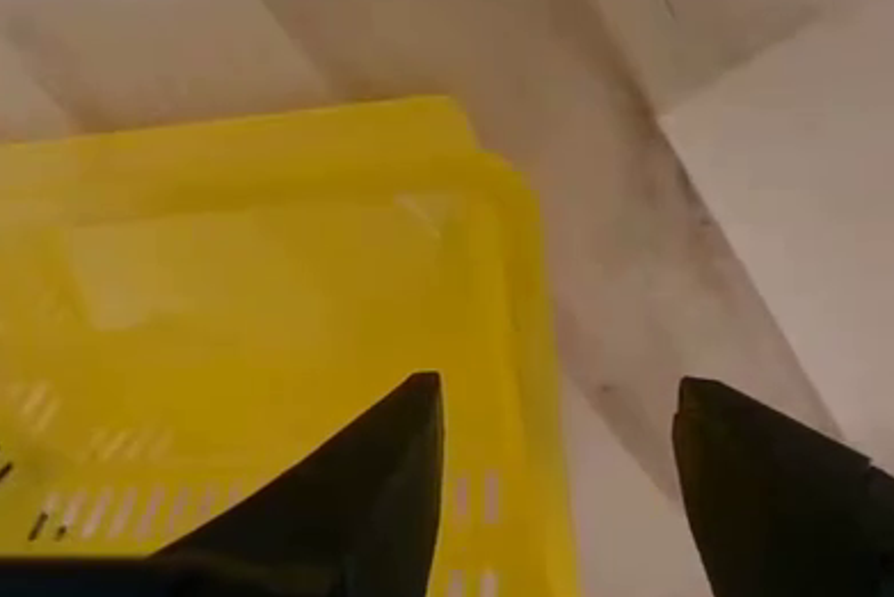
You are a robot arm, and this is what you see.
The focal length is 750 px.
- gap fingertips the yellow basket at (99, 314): 10.5 cm
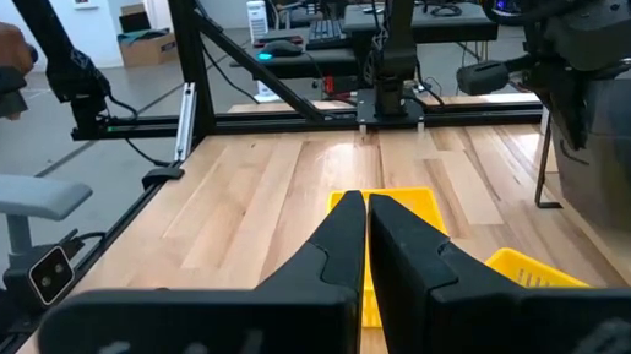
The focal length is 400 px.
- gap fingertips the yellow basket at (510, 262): 28.1 cm
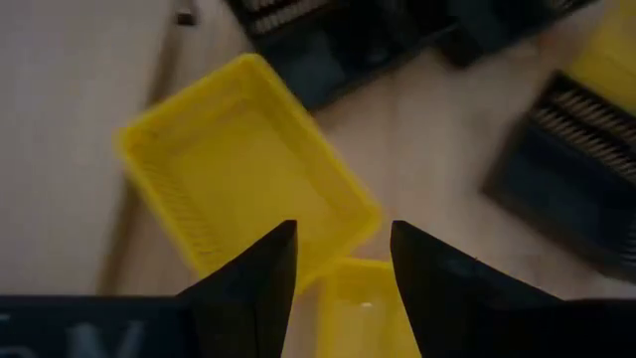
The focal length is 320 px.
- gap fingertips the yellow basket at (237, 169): 17.7 cm
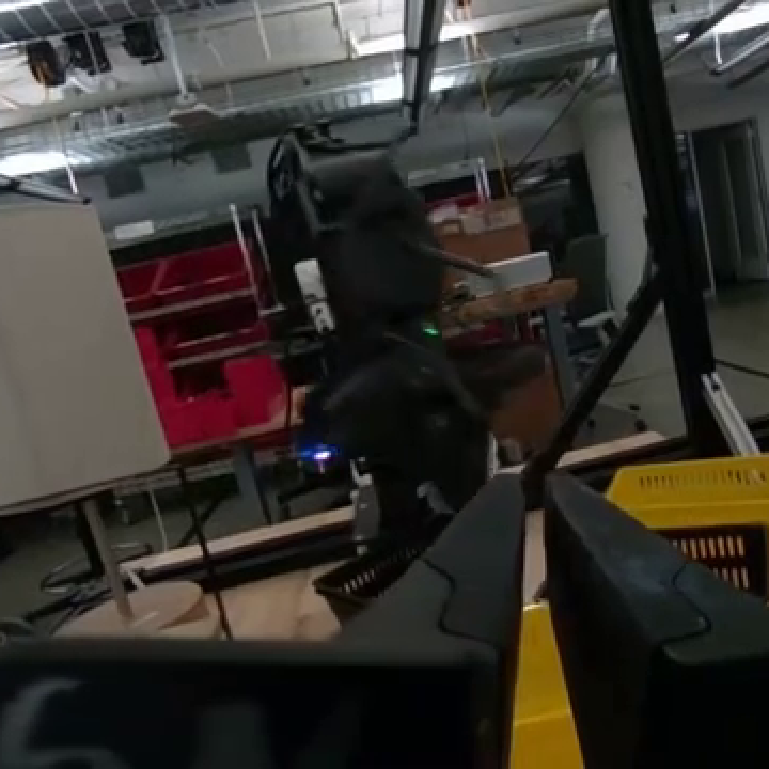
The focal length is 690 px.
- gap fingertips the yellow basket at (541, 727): 37.7 cm
